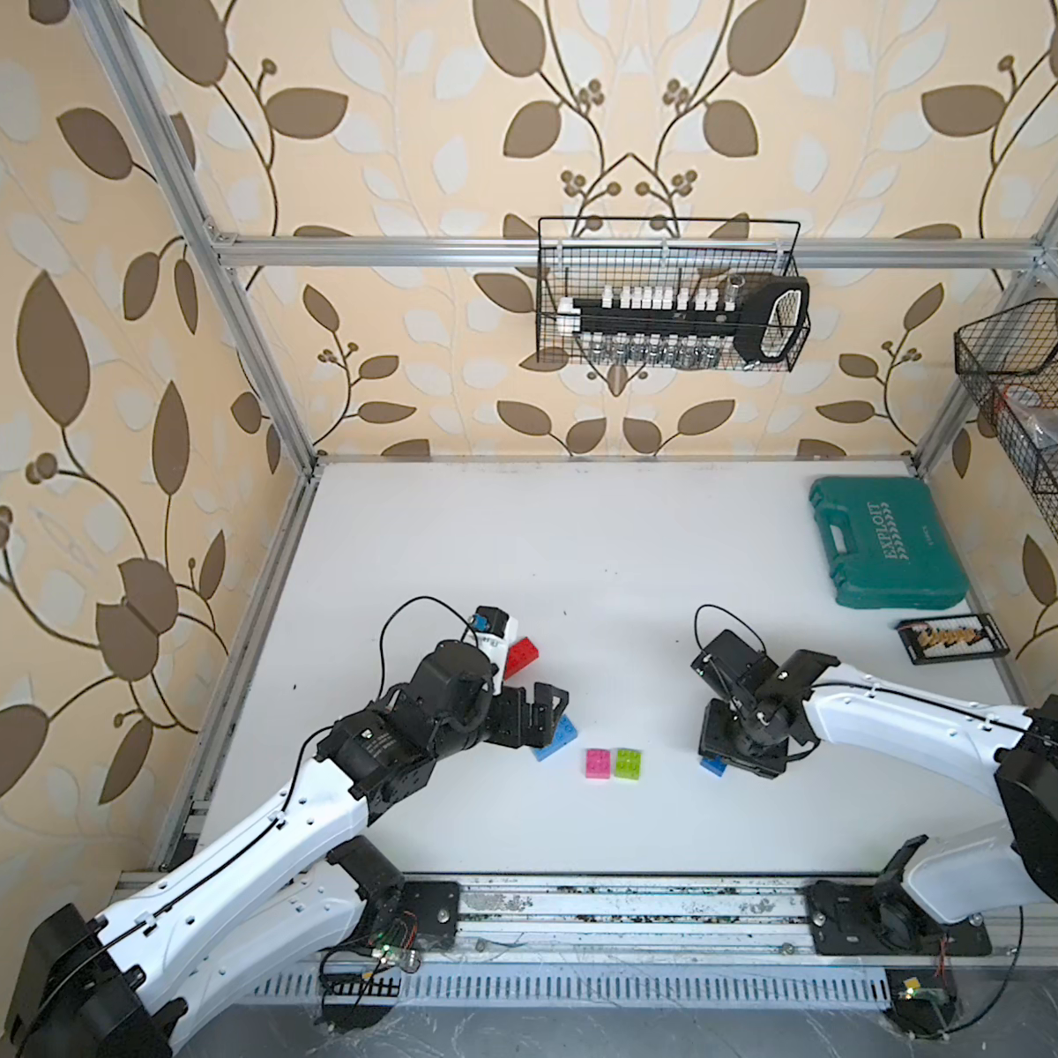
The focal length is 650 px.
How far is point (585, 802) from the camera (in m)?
0.856
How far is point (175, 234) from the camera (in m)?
0.893
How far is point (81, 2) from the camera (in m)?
0.709
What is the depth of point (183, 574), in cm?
91.7
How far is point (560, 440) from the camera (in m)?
1.239
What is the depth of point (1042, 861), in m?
0.453
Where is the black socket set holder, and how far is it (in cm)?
(759, 318), 84.4 cm
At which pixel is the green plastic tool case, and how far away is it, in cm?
(887, 540), 104.4 cm
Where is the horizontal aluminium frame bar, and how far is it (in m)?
(215, 254), 0.934 m
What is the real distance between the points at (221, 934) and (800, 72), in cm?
102.8
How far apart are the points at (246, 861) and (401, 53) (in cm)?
85.4
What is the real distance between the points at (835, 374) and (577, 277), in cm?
48.6
